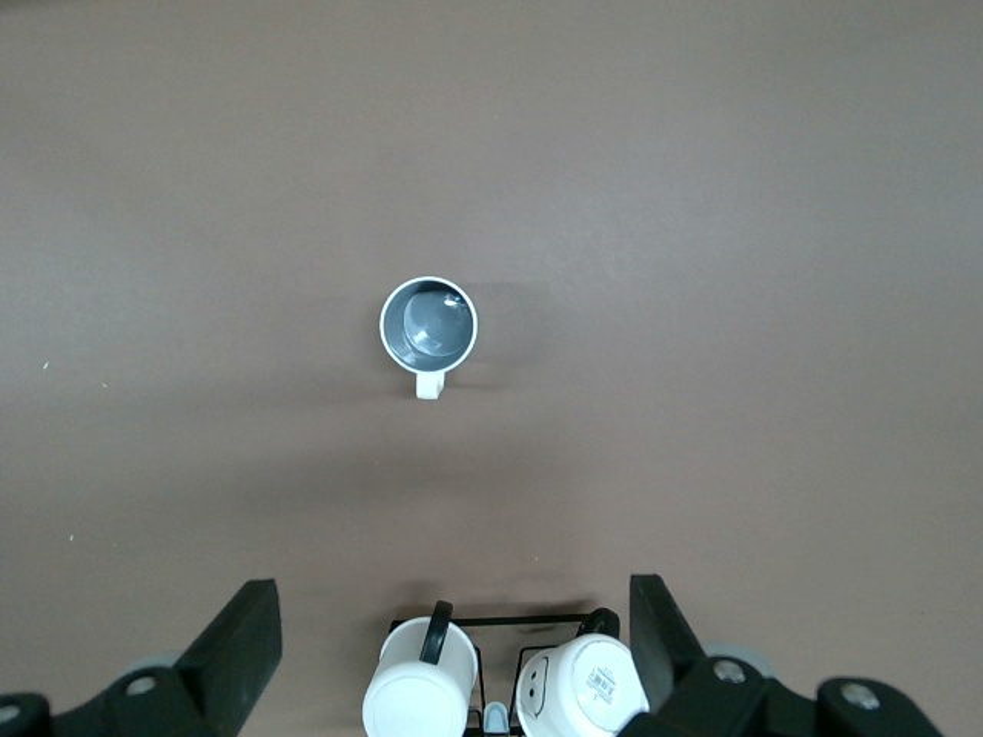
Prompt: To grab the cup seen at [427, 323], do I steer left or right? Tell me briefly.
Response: The answer is left.

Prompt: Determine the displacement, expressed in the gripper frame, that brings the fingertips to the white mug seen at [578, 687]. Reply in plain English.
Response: 7.9 centimetres right, 22.6 centimetres down and 28.1 centimetres forward in the gripper frame.

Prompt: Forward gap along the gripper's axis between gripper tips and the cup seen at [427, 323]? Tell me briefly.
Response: About 43.8 centimetres along the axis.

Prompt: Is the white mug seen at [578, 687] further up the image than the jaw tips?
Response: No.

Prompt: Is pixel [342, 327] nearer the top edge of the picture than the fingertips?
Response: Yes.

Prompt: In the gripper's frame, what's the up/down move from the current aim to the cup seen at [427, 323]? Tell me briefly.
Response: Around 5.7 centimetres up, I think.

